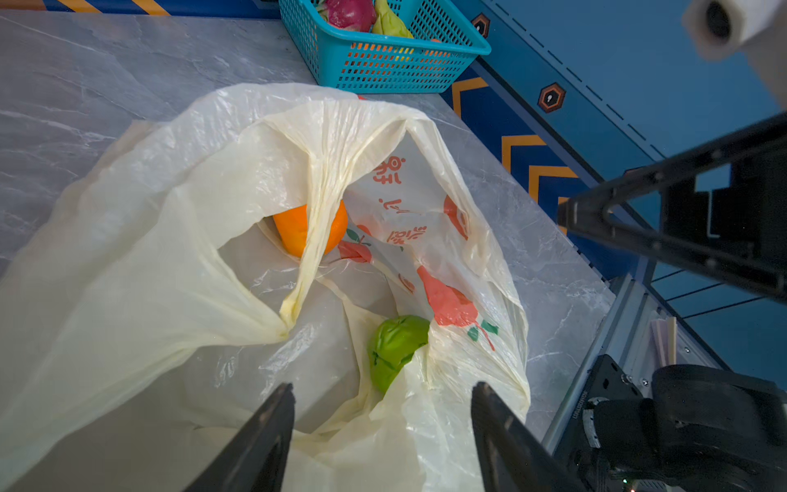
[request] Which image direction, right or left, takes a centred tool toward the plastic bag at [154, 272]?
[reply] left
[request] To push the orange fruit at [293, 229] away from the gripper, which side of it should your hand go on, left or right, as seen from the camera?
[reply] right
